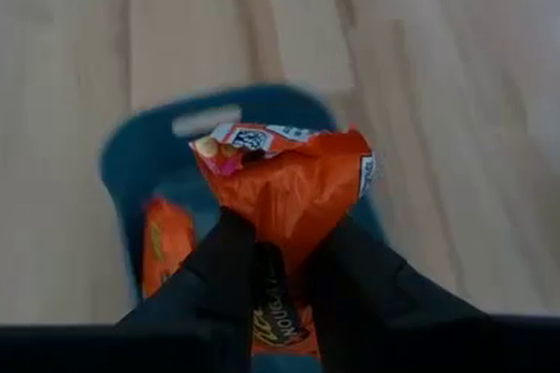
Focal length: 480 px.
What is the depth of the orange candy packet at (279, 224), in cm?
10.0
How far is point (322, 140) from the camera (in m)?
0.099
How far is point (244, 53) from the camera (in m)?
0.298
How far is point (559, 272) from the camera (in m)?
0.235
